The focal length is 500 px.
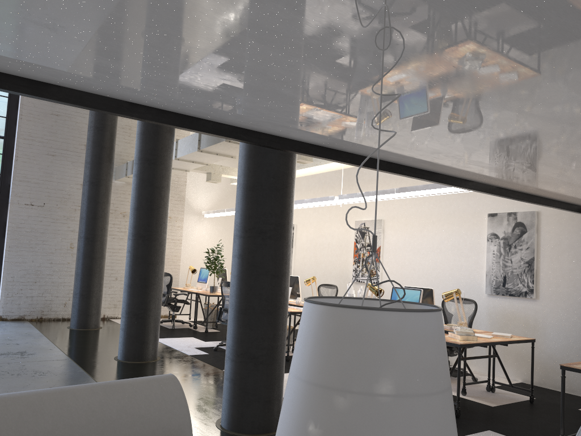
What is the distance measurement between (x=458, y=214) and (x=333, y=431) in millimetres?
7384

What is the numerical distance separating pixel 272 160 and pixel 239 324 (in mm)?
1421

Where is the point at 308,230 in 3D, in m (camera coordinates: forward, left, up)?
(11.13, -0.40, -0.11)

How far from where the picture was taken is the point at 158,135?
693 cm

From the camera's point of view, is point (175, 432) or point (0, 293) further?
point (0, 293)

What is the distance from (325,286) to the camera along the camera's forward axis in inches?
378

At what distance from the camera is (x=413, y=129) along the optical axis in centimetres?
308

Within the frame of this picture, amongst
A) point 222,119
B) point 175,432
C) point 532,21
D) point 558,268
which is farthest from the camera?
point 558,268

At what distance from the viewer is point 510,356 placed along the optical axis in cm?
700

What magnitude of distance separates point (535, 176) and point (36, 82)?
3.83 metres

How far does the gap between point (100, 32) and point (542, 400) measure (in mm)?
6050

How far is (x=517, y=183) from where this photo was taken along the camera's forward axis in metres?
4.68

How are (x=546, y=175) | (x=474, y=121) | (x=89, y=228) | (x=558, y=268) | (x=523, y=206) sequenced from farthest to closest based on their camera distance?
(x=89, y=228) → (x=523, y=206) → (x=558, y=268) → (x=546, y=175) → (x=474, y=121)

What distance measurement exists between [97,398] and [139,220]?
469 centimetres

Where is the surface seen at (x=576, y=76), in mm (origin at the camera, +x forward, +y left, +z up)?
(2151, -1224, 636)

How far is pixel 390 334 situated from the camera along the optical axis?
104 centimetres

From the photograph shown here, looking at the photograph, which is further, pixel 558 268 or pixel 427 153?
pixel 558 268

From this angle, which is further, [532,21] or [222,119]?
[222,119]

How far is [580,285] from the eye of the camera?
249 inches

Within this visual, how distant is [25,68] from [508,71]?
2236 millimetres

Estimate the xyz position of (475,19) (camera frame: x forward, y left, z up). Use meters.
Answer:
(1.71, -0.63, 0.70)

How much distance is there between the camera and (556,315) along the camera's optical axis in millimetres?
6533

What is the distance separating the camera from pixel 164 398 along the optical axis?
2.57 metres
